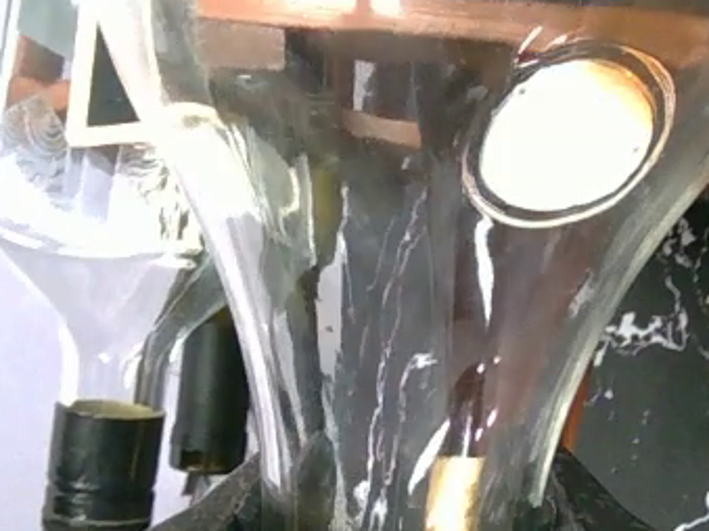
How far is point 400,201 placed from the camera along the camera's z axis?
0.314 ft

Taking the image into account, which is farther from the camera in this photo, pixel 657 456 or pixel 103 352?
pixel 657 456

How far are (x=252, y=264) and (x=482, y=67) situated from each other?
0.112 feet

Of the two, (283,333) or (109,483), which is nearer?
(283,333)

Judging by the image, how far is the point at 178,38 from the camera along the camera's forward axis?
0.330 feet

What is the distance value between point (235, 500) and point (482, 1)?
63 mm

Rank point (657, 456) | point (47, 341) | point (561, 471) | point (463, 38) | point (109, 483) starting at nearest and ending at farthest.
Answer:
point (463, 38) → point (561, 471) → point (109, 483) → point (657, 456) → point (47, 341)

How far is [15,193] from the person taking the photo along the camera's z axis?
24.7cm

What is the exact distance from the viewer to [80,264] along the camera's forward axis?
245 mm

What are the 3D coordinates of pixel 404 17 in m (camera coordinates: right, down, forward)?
(0.005, -0.023, 0.088)

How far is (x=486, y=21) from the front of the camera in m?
0.09

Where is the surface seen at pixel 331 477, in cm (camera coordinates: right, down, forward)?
(-0.2, 2.5, 10.4)

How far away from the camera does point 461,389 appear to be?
10.1cm

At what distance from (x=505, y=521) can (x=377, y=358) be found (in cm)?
2.6

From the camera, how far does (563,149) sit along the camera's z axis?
94mm

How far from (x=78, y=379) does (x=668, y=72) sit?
0.20 m

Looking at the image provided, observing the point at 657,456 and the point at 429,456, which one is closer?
the point at 429,456

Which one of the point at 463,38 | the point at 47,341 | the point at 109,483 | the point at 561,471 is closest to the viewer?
the point at 463,38

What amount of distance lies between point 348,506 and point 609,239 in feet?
0.14

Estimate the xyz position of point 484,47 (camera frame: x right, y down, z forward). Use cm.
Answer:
(1.3, -2.1, 8.9)

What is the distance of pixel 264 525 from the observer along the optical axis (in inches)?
4.13

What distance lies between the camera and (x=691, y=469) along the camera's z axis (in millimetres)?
339
